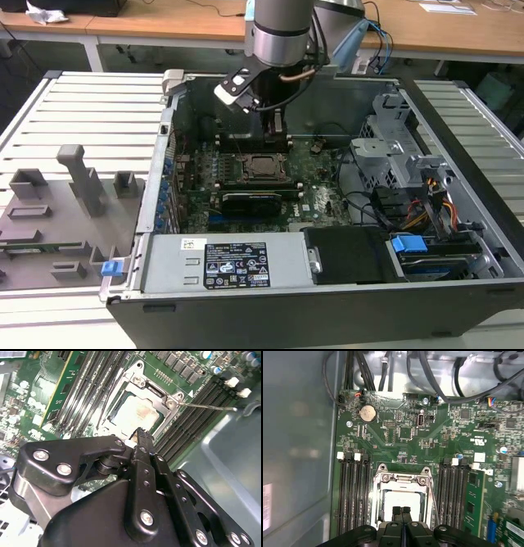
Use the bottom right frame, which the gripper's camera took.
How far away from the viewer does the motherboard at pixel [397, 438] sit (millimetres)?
~206 millimeters
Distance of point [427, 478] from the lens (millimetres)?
~202 millimeters
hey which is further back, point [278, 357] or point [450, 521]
point [450, 521]
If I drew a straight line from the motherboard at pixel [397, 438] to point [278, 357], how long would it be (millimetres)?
~138 millimeters
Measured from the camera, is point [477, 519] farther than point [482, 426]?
nope
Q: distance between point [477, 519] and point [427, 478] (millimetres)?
~70 millimeters
